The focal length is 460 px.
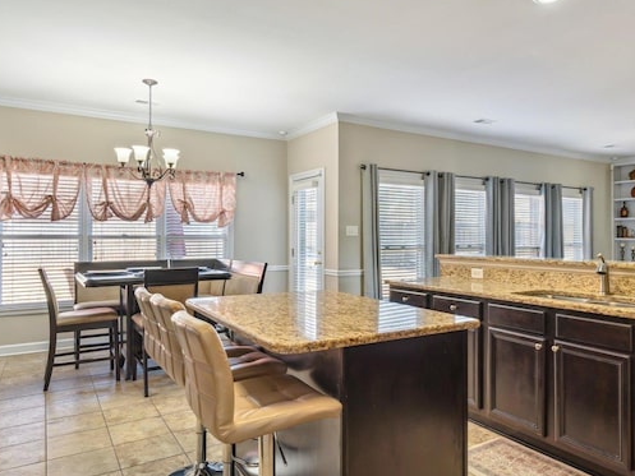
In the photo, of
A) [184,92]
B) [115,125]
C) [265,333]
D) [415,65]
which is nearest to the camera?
[265,333]

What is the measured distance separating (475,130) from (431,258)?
72.6 inches

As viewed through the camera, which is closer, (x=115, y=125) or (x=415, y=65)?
(x=415, y=65)

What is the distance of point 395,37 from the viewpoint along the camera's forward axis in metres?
3.27

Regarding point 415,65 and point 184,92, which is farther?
point 184,92

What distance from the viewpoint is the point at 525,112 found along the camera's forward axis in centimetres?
516

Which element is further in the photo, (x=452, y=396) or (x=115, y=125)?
(x=115, y=125)

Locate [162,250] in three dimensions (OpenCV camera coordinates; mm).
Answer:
(-1848, 154, 5720)

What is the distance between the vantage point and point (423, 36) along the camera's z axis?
10.6 feet

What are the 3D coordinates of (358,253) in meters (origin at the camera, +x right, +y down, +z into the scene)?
(0.49, 0.18, 5.46)

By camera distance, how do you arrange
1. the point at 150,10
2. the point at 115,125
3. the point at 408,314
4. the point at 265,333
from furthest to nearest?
the point at 115,125 → the point at 150,10 → the point at 408,314 → the point at 265,333

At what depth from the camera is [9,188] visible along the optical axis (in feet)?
16.1

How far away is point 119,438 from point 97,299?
2327 millimetres

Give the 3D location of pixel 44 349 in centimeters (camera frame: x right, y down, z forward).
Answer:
(-294, 120, 522)

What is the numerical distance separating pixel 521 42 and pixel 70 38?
324cm

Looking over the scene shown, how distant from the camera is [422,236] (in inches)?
231

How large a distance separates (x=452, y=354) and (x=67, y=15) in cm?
311

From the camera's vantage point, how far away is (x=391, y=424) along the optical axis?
180cm

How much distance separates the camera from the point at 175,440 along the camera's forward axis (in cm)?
298

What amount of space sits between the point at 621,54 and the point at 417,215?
2.89m

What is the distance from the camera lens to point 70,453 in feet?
9.28

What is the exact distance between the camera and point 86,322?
411cm

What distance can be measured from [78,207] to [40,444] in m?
2.98
